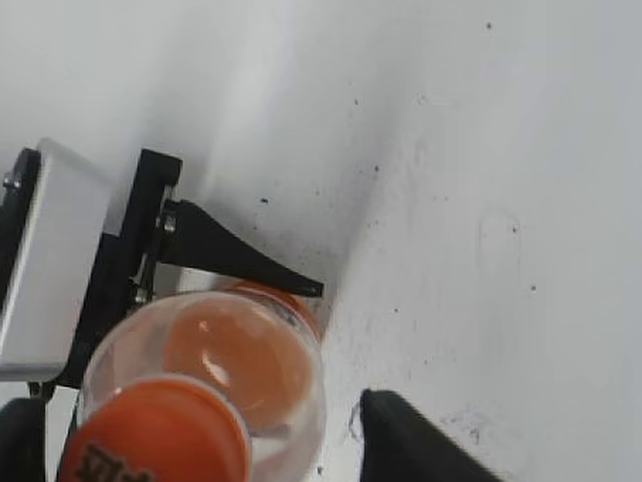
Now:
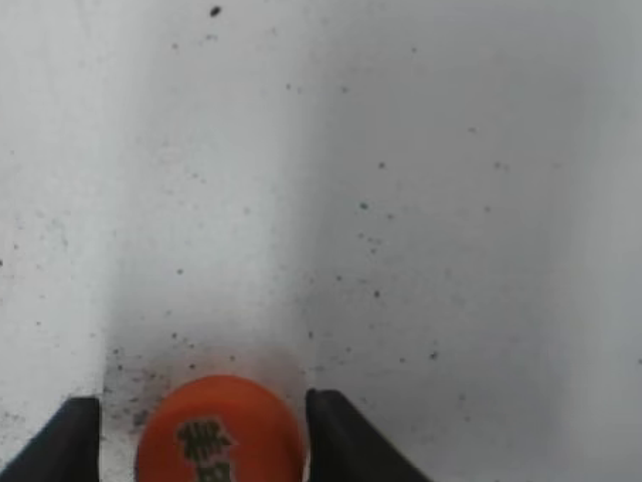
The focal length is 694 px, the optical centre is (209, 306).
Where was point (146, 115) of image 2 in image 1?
[502, 321]
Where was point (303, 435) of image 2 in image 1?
on the gripper
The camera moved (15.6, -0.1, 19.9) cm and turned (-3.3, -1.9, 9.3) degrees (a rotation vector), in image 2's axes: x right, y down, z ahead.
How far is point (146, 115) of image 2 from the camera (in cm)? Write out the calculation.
Same point in image 1: (502, 321)
Lens distortion: small
With the camera's turn undone = (502, 321) rotated by (3.3, 1.9, -9.3) degrees = (525, 231)
Shift in x = 525 - 146 = 379 px
Pixels from centre = 525 - 209 = 316 px
Depth = (focal length * move right - pixels from centre * move ahead) / shift = (694 * 15.6 - 316 * 19.9) / 379 = (10826.4 - 6288.4) / 379 = 4538 / 379 = 12.0 cm
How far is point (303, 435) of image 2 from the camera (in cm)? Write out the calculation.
Same point in image 1: it moves with the camera, so can't triangulate
Estimated depth ≈ 12.6 cm
